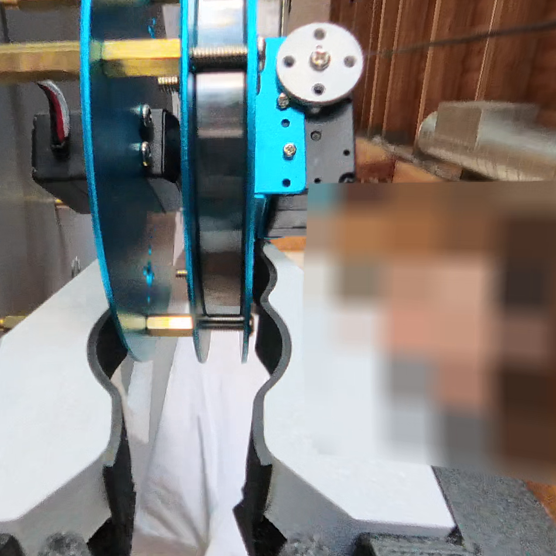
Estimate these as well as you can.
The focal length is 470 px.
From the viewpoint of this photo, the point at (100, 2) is 8.0 centimetres away.
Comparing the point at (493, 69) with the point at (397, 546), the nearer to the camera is the point at (397, 546).
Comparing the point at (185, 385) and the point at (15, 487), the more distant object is the point at (185, 385).
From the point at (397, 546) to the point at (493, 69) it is 446.5 centimetres.
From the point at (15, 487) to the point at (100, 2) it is 8.2 centimetres.
